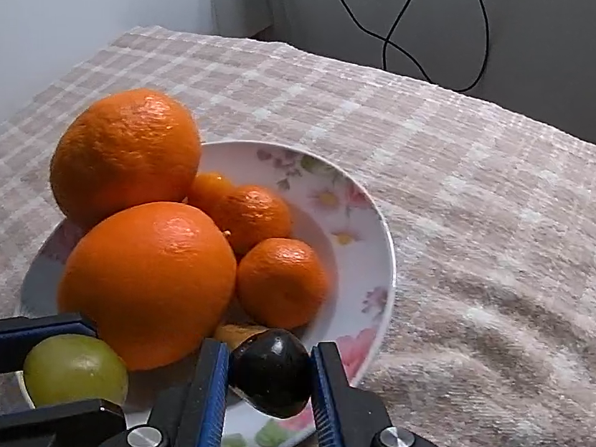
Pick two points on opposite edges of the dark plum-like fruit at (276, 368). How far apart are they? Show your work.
Actual size ~ 2.1 cm
Endpoints: (248, 401), (299, 343)
Size in pixels = sqrt((299 - 248)**2 + (401 - 343)**2) = 77 px
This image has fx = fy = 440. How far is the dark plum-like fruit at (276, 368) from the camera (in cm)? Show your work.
Depth = focal length * actual size / size in pixels = 440 * 2.1 / 77 = 12.0 cm
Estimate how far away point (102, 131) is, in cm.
17.0
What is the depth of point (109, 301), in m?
0.149
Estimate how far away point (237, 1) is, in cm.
63.9
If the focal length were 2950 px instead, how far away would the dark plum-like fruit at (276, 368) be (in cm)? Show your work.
Depth = focal length * actual size / size in pixels = 2950 * 2.1 / 77 = 80.5 cm
